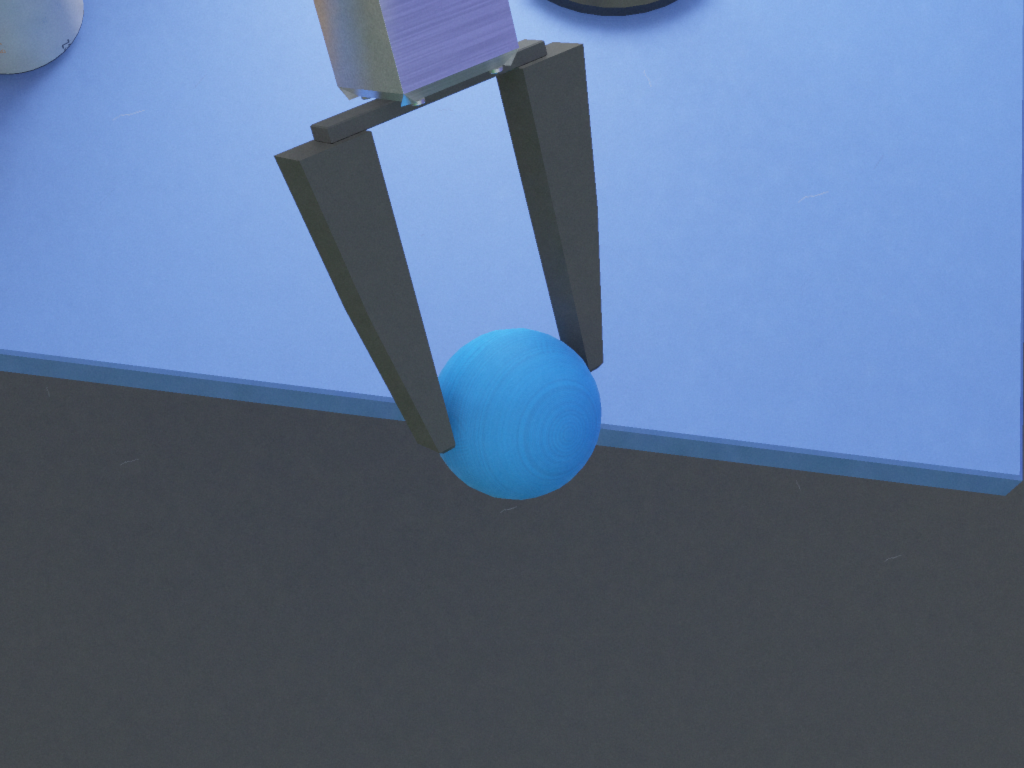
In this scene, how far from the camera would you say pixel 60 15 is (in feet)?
2.55

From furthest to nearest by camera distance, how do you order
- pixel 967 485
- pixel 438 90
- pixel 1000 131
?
1. pixel 1000 131
2. pixel 967 485
3. pixel 438 90

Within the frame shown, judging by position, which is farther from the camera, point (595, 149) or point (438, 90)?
point (595, 149)

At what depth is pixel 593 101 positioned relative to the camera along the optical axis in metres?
0.80

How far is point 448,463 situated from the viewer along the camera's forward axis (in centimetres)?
57.4

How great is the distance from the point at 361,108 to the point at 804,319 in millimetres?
319

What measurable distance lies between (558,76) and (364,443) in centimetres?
90.6

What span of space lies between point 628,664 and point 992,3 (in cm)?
72.3

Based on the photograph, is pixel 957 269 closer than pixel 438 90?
No

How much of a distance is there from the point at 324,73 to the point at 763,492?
750mm

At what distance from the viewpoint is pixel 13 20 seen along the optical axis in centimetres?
75.4

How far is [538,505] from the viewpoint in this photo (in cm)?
140.9

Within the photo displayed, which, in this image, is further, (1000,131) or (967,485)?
(1000,131)

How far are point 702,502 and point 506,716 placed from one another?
0.27 metres

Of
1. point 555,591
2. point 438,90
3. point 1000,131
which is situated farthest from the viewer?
point 555,591

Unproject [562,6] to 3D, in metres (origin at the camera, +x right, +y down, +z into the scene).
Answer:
(0.027, -0.205, 0.815)

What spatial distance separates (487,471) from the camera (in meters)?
0.56

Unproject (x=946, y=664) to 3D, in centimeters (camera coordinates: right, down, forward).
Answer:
(39.4, 25.4, 136.2)

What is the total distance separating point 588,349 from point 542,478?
0.06 meters

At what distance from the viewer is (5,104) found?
31.20 inches

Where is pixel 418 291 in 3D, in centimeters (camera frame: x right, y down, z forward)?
(-4.7, -4.7, 75.9)

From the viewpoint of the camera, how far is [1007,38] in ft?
2.68

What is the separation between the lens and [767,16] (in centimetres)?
82.0
